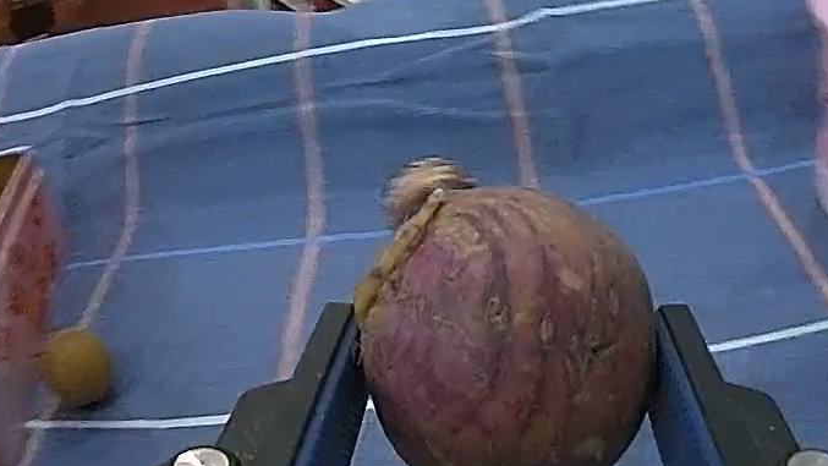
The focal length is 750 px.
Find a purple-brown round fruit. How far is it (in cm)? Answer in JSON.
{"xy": [508, 345], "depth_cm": 9.3}
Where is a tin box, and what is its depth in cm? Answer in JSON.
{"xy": [22, 253], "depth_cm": 24.6}
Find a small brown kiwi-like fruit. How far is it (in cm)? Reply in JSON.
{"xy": [77, 366], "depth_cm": 21.0}
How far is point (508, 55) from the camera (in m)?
0.325
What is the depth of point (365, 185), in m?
0.313
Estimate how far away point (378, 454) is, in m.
0.194
